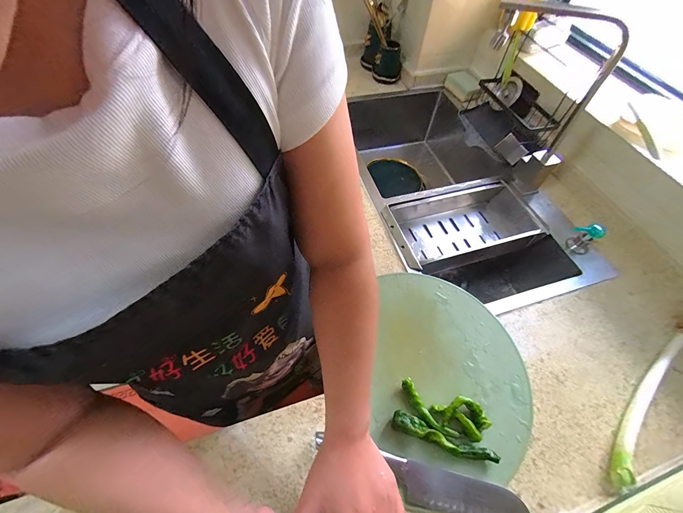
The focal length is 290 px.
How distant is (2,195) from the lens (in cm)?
12.8

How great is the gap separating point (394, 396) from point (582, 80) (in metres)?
0.973

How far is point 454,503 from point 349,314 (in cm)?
30.0

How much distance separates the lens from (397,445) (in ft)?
1.333

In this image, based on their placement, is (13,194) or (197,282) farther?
(197,282)

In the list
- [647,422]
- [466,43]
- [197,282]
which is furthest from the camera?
[466,43]

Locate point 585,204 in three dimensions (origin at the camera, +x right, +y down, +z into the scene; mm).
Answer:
(578, -124, 691)

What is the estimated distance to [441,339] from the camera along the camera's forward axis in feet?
1.658

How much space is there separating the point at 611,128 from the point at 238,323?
82.8cm

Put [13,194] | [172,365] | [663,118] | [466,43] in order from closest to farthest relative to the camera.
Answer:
1. [13,194]
2. [172,365]
3. [663,118]
4. [466,43]

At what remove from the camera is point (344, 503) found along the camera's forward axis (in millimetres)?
280

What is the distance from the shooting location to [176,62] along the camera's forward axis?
0.461 ft

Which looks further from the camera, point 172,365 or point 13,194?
point 172,365

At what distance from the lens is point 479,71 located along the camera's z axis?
0.833m

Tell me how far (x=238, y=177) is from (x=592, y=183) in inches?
32.16

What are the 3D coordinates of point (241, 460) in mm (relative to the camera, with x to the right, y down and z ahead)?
(-136, 277, 397)

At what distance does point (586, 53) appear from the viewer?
0.775m

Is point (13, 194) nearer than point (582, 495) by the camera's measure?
Yes

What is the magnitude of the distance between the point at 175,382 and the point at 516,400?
1.605 feet

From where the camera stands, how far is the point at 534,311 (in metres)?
0.542

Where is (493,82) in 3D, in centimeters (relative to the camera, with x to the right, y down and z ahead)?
(41.8, -48.0, 80.3)

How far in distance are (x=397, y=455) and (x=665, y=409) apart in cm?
43.9

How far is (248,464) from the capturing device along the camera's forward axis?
39.5 centimetres
